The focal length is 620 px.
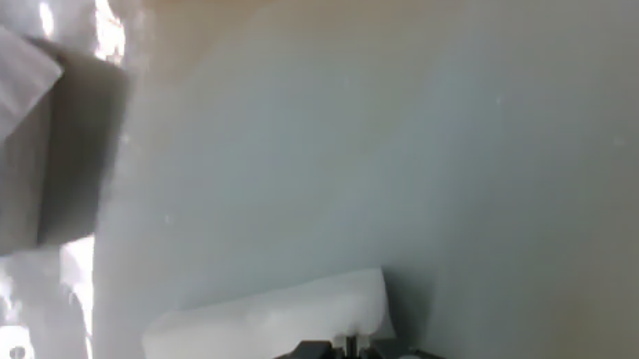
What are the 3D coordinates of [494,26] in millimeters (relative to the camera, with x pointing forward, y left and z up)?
(270, -77, 67)

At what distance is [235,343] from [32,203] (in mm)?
113

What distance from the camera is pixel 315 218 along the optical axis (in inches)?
11.09

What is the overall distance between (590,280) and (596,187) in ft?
0.13

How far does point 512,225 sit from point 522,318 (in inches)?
1.60

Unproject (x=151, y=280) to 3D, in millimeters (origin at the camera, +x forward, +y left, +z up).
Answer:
(293, 77, -47)

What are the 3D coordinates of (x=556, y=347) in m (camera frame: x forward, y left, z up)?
(0.267, -0.104, -0.073)

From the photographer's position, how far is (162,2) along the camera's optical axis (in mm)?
290

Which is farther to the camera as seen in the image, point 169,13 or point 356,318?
point 169,13

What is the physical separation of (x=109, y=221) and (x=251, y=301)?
0.252ft

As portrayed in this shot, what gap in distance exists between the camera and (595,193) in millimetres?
264

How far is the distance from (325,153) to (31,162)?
0.13 metres

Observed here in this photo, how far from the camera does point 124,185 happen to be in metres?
0.29

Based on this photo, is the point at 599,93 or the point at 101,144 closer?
the point at 599,93

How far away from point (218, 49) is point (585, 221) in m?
0.18

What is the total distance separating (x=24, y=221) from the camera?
0.29 m

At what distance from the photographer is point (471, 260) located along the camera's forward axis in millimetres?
272

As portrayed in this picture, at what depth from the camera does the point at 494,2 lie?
0.27 meters

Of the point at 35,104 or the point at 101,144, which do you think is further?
the point at 101,144

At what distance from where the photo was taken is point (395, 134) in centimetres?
27.6

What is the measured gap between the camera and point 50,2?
298 mm
